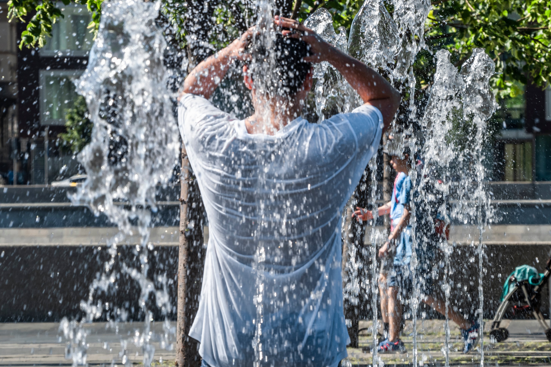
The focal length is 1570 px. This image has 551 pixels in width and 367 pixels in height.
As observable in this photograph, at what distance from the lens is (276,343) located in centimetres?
455

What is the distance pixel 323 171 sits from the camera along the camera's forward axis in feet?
15.0

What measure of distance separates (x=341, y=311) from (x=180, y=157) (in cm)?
730

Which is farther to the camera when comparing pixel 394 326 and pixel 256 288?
pixel 394 326

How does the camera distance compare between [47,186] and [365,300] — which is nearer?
[365,300]

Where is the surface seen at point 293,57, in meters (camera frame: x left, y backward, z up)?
(-0.05, -4.61, 0.37)

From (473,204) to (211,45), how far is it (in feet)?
80.7

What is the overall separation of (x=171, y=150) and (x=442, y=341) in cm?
739

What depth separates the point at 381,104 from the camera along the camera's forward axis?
196 inches

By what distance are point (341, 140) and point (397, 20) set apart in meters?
10.1

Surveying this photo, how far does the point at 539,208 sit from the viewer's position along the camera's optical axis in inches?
1640

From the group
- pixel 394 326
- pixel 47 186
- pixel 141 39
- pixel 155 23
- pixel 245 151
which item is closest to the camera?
pixel 245 151

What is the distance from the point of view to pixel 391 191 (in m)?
18.6

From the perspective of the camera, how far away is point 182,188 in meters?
11.6

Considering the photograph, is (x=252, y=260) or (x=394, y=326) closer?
(x=252, y=260)

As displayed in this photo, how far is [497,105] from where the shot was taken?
61.9 ft

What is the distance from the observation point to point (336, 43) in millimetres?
14093

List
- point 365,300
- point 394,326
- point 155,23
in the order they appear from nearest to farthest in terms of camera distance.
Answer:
point 155,23 < point 394,326 < point 365,300

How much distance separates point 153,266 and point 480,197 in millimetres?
21459

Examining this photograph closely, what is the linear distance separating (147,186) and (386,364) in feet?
17.4

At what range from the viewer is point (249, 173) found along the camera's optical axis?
4.56m

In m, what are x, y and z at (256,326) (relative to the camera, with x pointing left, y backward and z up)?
(0.05, -4.59, -0.42)

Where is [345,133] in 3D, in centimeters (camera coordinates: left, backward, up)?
(-20, -461, 15)
